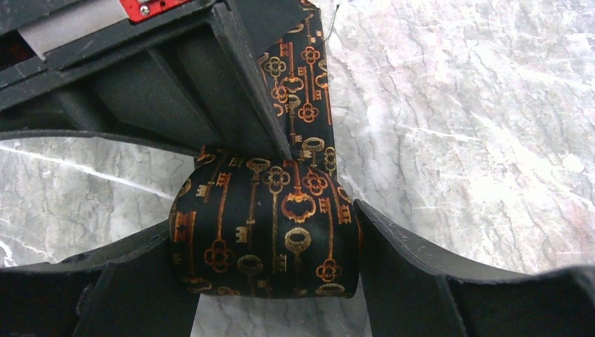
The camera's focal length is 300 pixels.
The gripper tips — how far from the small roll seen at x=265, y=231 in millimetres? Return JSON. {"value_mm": 46}
